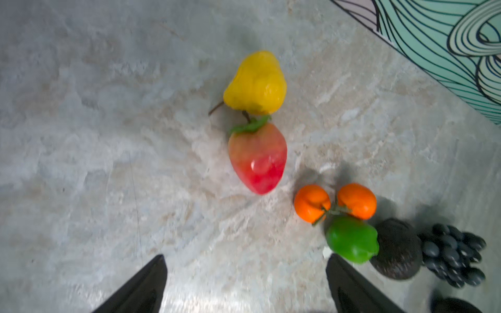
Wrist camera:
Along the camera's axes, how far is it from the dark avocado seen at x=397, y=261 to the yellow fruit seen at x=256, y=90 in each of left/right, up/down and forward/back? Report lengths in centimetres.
17.2 cm to the left, 17.1 cm up and 5.3 cm back.

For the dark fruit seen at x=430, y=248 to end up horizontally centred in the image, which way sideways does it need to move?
Left.

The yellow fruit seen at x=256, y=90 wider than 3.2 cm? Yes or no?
Yes.

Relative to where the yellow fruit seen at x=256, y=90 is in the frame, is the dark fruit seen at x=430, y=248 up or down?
Down.

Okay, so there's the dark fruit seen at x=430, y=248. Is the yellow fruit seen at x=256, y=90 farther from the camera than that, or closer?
Closer.

